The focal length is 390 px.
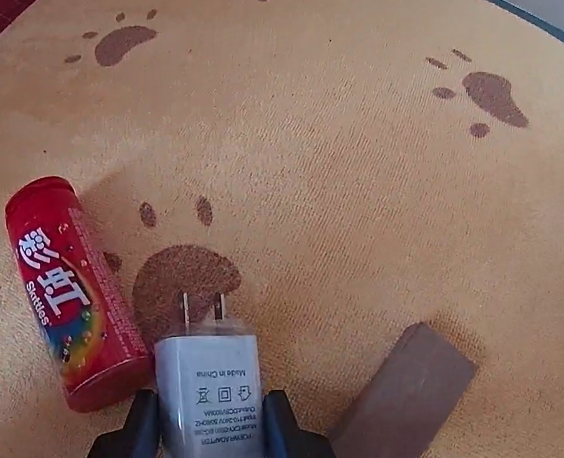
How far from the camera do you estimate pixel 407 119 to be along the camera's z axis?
0.178m

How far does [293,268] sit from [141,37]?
179 mm

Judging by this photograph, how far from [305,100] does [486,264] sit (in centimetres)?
10.8

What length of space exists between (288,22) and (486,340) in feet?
0.646

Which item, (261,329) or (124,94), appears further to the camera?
(124,94)

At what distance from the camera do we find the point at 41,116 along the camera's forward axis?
189 millimetres

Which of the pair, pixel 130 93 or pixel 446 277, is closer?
pixel 446 277

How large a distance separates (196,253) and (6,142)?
0.470 ft

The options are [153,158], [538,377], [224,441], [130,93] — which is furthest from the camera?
[130,93]

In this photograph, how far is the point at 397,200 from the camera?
15.7cm

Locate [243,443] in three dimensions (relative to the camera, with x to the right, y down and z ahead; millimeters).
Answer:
(-10, 61, 99)

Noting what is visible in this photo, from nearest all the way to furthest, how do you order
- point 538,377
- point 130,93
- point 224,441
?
1. point 224,441
2. point 538,377
3. point 130,93

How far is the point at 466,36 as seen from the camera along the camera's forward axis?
0.707ft

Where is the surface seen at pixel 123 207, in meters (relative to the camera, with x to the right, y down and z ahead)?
(-0.066, -0.011, 0.158)

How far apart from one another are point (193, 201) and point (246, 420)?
90 mm

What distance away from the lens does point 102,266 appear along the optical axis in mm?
122

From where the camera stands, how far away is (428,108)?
182 millimetres

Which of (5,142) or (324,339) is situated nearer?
(324,339)

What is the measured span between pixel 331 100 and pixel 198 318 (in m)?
0.119

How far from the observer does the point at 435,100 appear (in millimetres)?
185

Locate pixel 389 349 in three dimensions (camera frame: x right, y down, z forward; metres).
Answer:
(0.039, 0.041, 0.130)

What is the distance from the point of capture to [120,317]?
0.111 metres

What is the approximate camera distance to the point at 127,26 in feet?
0.737
